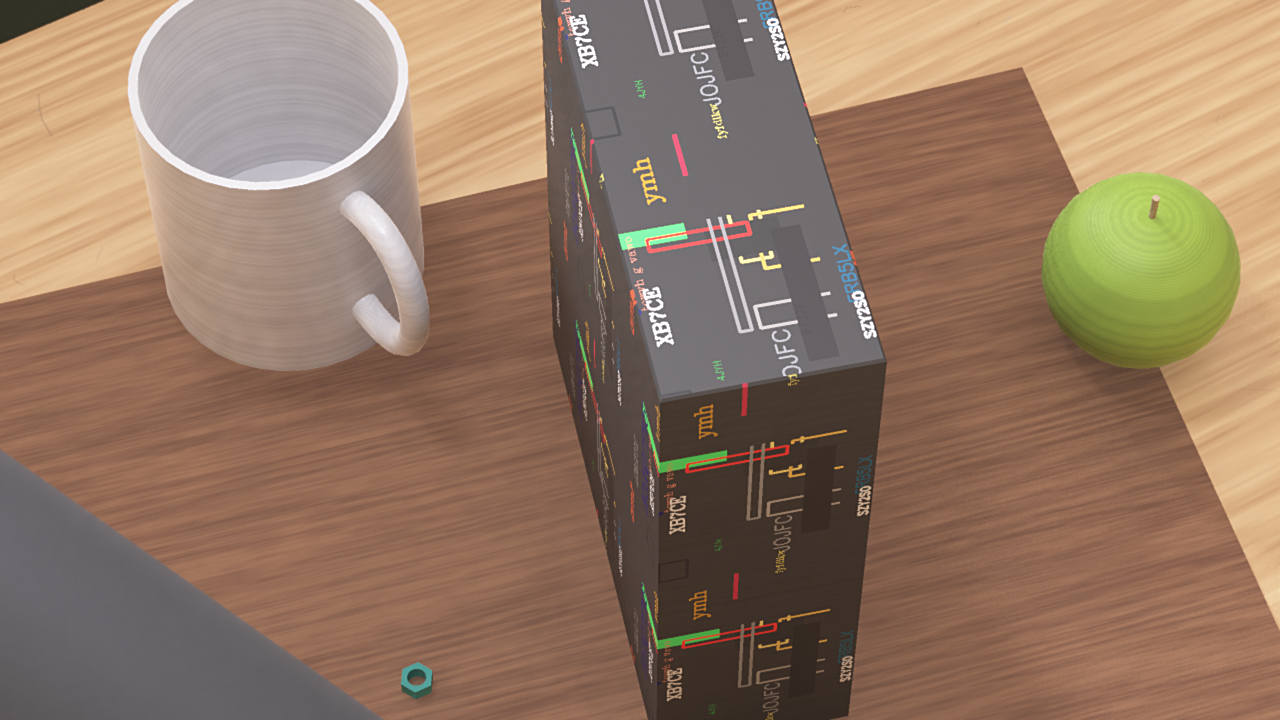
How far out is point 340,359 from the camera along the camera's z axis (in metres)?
1.16

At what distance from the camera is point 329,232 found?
110.3 centimetres

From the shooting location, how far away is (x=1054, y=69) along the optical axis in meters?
1.24

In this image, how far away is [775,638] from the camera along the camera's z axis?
103.3 cm

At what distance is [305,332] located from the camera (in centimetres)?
114.4

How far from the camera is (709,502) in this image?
3.144ft

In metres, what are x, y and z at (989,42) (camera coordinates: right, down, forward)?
(0.129, -0.117, 1.247)

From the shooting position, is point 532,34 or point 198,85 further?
point 532,34

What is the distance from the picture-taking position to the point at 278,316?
3.723 ft

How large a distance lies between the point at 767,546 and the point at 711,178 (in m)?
0.11

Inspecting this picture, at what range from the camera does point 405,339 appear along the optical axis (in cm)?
111.3

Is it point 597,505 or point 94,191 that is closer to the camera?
point 597,505

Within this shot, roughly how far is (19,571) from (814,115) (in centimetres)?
81.0

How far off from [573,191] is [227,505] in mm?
187

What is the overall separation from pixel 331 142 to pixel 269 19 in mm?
68

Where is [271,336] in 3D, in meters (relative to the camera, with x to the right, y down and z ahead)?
(-0.125, -0.008, 1.145)

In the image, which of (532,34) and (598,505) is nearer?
(598,505)
